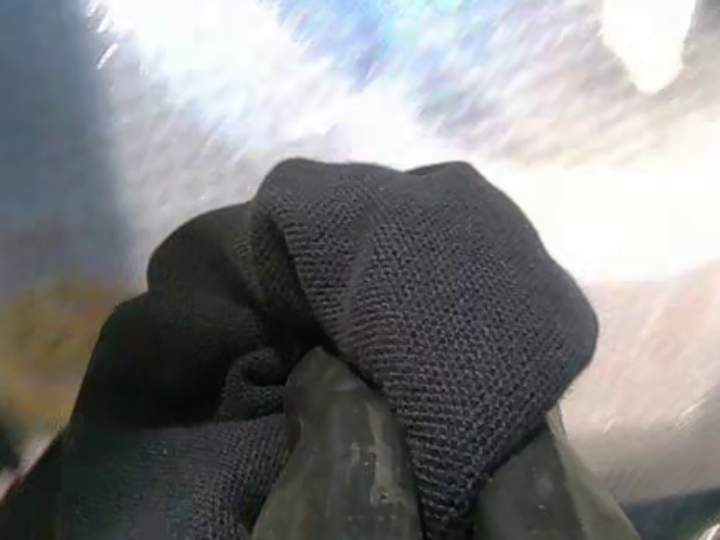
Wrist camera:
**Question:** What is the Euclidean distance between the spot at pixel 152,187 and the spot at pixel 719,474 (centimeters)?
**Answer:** 37.7 centimeters

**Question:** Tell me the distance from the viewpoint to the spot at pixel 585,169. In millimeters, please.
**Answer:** 264 millimeters

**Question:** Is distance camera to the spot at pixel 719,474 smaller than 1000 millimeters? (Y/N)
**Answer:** Y

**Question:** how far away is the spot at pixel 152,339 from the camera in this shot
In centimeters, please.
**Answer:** 11.6 centimeters

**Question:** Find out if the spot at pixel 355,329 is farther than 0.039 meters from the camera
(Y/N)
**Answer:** Y

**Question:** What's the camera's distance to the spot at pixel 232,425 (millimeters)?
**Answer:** 103 millimeters

